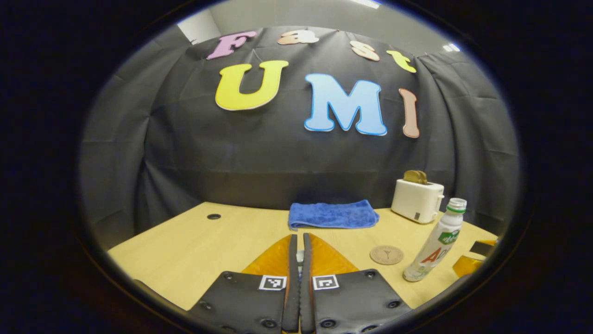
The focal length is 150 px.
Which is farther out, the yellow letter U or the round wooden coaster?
the yellow letter U

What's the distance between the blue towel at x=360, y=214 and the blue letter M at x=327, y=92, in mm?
about 613 mm

